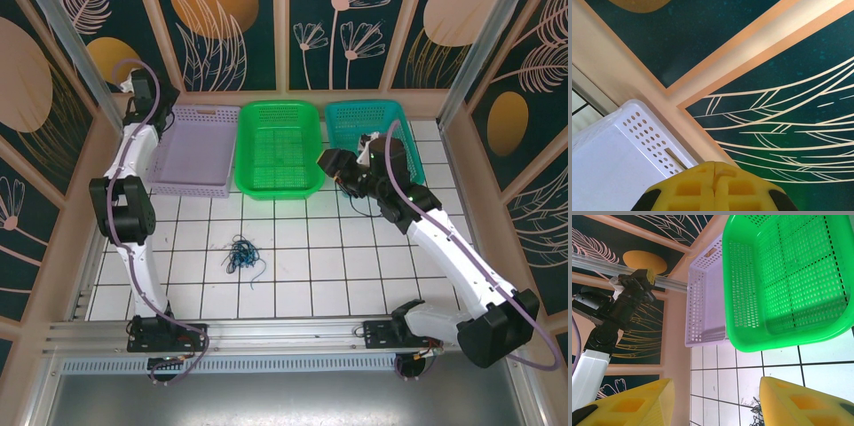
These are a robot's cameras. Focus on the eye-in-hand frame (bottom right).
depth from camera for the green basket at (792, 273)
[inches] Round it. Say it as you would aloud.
fifteen inches

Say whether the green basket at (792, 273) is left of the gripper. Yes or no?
no

